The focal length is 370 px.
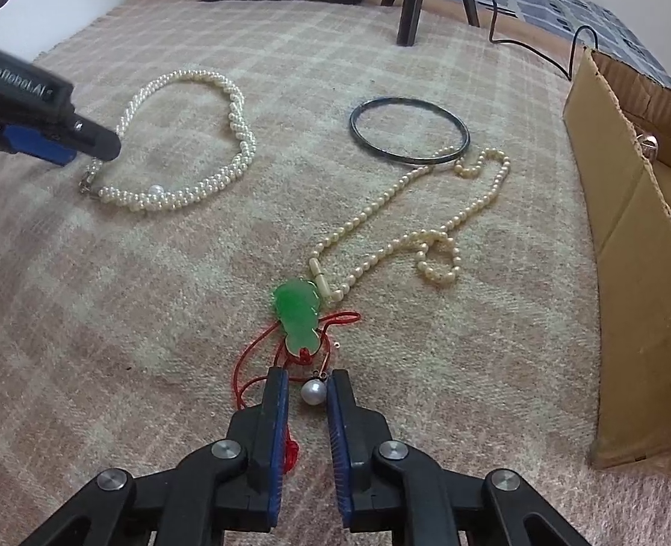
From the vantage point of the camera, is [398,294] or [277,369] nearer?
[277,369]

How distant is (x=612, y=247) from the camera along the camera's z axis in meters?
0.134

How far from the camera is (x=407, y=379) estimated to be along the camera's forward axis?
124 millimetres

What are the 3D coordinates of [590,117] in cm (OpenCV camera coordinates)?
(15.4, -9.2, 16.8)

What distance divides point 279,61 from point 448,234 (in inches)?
7.80

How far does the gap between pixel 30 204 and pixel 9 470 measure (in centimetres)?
16.0

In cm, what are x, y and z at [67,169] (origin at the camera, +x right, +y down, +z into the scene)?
(-17.0, -6.8, 18.6)

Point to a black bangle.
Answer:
(410, 137)

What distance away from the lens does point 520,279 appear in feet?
0.481

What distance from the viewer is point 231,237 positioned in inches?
6.14

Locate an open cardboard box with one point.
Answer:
[660,248]

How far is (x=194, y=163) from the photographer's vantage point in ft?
0.603

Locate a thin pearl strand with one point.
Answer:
[423,232]

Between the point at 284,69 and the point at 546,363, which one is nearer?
the point at 546,363

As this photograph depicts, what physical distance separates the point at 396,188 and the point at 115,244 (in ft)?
0.447

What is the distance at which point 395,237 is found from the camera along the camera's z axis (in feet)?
0.514

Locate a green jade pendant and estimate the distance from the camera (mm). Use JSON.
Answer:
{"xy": [296, 311], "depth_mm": 134}

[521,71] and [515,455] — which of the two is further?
[521,71]

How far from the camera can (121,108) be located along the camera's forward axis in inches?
8.78

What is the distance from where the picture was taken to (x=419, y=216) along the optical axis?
164mm

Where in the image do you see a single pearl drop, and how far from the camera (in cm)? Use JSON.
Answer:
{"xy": [314, 393], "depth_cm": 11.8}

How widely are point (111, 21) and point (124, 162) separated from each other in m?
0.409
